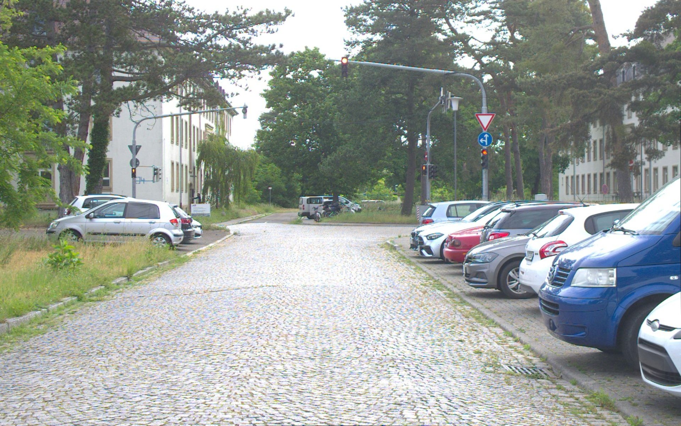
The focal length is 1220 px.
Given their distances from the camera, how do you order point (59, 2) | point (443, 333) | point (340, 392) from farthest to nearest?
point (59, 2), point (443, 333), point (340, 392)

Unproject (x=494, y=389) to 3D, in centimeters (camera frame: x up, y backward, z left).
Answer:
(-153, -1034, -133)

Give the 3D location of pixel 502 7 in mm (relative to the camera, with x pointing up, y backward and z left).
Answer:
(11955, -72962, -9848)

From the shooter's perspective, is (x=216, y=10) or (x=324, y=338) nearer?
(x=324, y=338)

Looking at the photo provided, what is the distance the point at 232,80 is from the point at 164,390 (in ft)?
151

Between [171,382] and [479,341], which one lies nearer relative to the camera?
[171,382]

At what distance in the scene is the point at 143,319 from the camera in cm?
1568

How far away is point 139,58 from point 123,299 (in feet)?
109

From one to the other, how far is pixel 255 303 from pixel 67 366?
6.37 meters

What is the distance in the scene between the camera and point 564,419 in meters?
9.04

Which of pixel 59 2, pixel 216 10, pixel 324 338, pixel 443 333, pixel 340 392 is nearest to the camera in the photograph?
pixel 340 392

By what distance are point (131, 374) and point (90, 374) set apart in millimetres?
412

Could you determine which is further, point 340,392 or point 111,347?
point 111,347

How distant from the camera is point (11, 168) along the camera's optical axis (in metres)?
31.2

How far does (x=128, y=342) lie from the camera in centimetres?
1317

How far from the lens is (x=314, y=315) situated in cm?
1600

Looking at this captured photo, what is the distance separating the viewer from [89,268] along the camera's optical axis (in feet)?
73.1

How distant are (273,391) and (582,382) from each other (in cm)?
302

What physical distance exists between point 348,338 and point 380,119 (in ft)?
215

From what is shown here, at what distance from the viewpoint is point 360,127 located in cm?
7704

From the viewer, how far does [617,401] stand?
31.0ft

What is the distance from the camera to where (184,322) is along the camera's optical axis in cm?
1510

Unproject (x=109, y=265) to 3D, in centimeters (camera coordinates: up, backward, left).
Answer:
(-111, -2384, 450)
